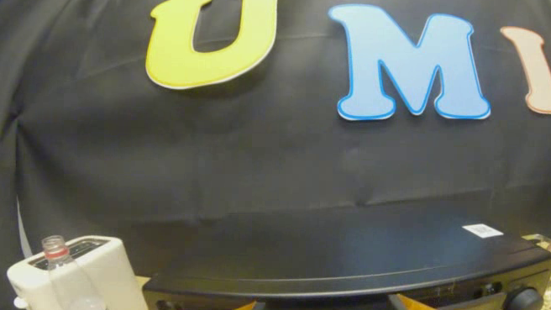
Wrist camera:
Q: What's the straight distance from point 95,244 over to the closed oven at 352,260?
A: Somewhere around 44 centimetres.
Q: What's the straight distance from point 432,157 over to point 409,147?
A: Somewhere around 6 centimetres.
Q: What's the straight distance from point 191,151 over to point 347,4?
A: Somewhere around 52 centimetres.
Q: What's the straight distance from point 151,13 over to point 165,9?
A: Somewhere around 5 centimetres.
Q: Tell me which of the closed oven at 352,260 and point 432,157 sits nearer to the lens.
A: The closed oven at 352,260, it seems.
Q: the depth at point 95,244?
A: It's about 38 centimetres away.
